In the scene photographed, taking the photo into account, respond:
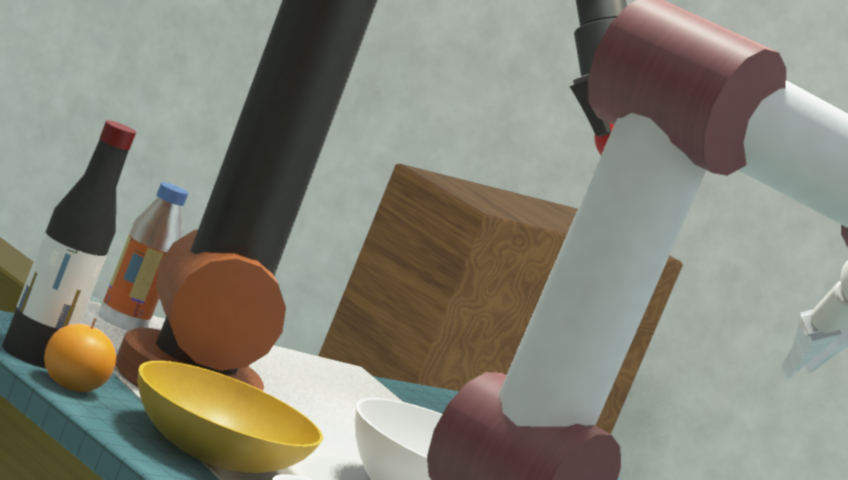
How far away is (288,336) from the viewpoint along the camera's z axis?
592.4cm

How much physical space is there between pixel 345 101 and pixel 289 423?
10.924 ft

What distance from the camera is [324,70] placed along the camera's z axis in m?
2.583

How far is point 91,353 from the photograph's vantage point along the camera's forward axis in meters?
2.503

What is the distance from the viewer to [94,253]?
100.36 inches

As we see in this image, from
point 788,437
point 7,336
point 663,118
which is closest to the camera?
point 663,118

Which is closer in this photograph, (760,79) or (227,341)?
(760,79)

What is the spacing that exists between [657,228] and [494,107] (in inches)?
144.02

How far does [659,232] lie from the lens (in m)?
2.115

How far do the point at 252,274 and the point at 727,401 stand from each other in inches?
124.07

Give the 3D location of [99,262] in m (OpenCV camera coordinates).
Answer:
(-0.297, 0.021, 2.559)

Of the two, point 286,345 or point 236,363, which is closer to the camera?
point 236,363

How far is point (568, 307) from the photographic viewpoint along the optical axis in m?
2.123

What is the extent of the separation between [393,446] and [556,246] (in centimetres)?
218.4

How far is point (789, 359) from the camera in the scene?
2457 mm

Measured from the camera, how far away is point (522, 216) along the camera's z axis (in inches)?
184.51

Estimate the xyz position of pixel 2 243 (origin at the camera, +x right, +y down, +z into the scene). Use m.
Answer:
(-0.639, 0.005, 4.244)
